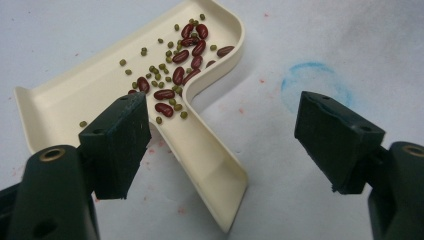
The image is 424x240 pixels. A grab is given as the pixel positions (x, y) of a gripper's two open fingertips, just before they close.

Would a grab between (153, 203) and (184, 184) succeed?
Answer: No

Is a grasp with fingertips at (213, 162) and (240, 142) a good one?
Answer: Yes

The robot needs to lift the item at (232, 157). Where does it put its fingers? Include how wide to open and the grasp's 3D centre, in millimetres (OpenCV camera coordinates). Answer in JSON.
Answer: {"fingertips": [[206, 157], [235, 133]], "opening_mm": 25, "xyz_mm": [6, 16, 141]}

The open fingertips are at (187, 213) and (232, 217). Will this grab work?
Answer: Yes

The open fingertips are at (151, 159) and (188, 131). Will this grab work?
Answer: Yes

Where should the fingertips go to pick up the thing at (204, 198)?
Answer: [[167, 177], [199, 154]]

